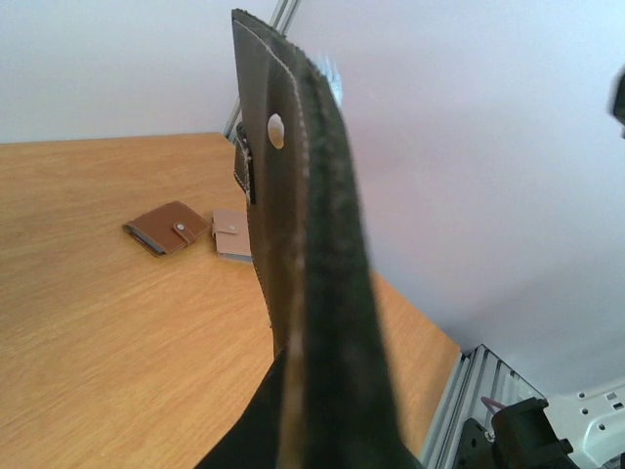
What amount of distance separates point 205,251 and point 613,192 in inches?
24.95

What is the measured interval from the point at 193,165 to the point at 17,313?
424mm

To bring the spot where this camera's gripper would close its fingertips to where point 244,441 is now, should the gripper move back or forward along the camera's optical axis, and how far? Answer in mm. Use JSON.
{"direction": "back", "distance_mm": 40}

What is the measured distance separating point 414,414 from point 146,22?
711 mm

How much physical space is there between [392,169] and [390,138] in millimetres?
61

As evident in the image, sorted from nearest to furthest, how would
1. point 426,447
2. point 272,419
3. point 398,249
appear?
point 272,419
point 426,447
point 398,249

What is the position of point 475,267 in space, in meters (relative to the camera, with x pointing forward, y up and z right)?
(0.722, -0.067, 0.314)

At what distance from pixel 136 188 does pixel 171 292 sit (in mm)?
213

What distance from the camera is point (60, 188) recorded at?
20.92 inches

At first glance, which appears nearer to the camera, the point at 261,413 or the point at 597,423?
the point at 261,413

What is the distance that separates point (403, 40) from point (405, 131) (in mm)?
160

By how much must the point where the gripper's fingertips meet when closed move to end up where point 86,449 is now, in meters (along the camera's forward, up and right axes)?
(0.231, -0.154, -0.193)

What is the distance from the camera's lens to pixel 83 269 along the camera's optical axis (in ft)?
1.49

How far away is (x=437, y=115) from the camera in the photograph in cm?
68.9

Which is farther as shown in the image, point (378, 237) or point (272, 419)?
point (378, 237)

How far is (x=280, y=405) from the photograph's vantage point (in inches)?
2.55

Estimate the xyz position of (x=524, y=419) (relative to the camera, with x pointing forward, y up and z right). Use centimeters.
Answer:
(42.3, -21.0, 24.1)

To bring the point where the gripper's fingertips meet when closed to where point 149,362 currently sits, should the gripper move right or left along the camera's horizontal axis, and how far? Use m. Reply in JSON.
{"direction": "left", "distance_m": 0.173}

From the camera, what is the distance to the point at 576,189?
1.995ft

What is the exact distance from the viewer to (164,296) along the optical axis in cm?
48.3

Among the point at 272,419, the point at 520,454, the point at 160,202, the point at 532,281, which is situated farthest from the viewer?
the point at 532,281

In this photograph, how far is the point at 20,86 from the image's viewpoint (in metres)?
0.52

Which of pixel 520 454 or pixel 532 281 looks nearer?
pixel 520 454

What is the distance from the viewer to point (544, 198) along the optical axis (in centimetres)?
63.5

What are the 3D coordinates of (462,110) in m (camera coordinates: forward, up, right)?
(0.666, 0.212, 0.268)

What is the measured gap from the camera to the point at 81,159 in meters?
0.60

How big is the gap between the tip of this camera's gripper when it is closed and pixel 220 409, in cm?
36.5
